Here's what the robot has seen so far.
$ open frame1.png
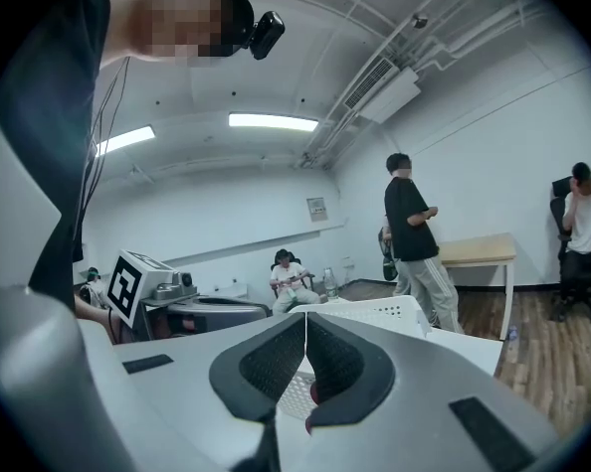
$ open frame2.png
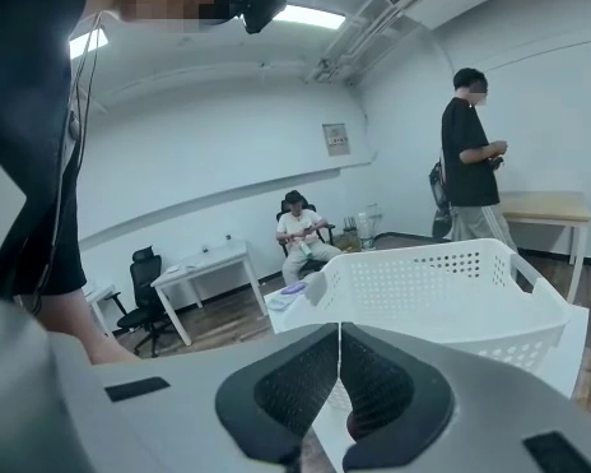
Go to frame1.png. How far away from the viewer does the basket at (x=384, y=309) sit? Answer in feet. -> 1.1
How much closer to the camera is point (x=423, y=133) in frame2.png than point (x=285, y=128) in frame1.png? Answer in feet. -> 1.3
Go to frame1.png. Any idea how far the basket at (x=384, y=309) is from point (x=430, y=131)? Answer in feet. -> 8.7
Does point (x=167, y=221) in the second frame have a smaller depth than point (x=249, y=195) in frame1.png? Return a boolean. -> true
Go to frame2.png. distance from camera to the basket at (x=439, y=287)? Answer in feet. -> 1.1
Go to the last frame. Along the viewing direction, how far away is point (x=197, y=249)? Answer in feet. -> 8.9
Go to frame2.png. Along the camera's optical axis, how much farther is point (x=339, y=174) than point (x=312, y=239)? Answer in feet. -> 3.3
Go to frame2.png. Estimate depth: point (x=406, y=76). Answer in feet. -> 6.4
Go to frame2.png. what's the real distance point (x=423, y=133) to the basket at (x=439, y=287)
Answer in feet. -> 9.1
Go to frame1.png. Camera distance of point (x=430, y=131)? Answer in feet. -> 4.7
